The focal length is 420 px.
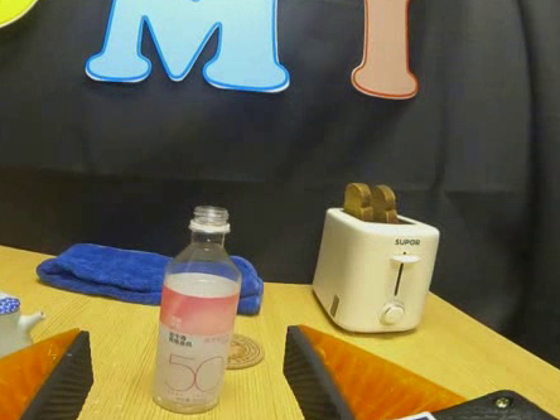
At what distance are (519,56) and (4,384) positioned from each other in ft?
3.379

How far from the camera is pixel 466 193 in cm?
76.1

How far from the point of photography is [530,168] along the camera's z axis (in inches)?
30.05

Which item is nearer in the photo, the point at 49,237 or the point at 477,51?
the point at 49,237

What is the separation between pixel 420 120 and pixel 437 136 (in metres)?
0.051

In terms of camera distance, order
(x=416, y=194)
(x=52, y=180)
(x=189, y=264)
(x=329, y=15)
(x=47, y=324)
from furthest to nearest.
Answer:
(x=416, y=194), (x=329, y=15), (x=52, y=180), (x=47, y=324), (x=189, y=264)

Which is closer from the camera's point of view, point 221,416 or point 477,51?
point 221,416

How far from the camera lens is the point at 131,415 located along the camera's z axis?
10.51 inches

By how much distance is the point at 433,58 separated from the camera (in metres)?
0.731

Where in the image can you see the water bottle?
(194, 317)

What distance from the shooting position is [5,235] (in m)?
0.616

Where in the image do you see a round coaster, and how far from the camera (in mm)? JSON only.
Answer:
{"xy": [245, 350], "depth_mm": 428}

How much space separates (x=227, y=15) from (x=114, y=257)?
20.45 inches

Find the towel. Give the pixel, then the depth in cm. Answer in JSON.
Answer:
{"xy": [120, 274], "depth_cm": 53.2}

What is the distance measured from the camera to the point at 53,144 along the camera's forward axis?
1.945 feet

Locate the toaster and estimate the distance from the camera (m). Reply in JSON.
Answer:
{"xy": [375, 270], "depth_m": 0.490}

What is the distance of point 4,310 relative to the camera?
270mm

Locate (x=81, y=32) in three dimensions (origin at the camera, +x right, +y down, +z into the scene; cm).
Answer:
(-33.8, -35.4, 57.1)

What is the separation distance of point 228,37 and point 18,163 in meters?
0.458

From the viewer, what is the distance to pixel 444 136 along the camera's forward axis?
0.753 metres

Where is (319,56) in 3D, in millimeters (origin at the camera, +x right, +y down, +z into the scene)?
(84, -313, 681)
